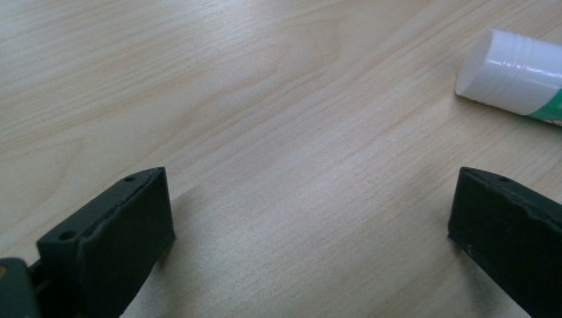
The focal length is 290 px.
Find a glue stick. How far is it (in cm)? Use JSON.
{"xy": [514, 76], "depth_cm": 10.1}
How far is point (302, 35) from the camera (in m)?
0.138
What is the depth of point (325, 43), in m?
0.136
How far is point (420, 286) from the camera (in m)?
0.088
